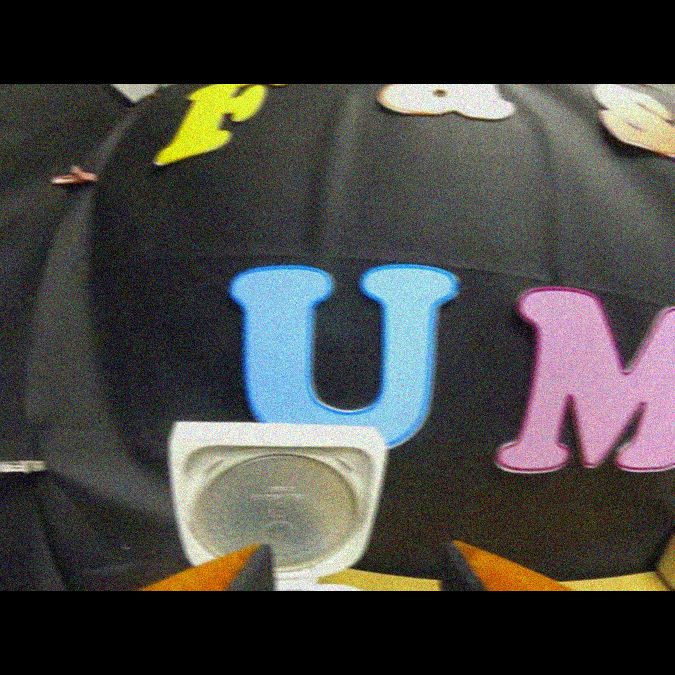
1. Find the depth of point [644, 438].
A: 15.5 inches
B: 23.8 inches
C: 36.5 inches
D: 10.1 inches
A
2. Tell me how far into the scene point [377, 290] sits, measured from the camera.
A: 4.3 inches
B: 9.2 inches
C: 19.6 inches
C
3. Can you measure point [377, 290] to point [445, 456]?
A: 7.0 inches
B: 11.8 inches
B
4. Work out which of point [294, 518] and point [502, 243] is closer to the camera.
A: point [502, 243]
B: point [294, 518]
B
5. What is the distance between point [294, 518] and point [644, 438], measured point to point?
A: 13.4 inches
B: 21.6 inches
B
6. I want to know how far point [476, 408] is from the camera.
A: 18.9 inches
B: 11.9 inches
A
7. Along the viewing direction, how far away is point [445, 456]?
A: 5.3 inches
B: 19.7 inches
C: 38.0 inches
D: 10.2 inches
B
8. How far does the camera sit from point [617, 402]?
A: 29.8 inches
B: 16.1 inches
B
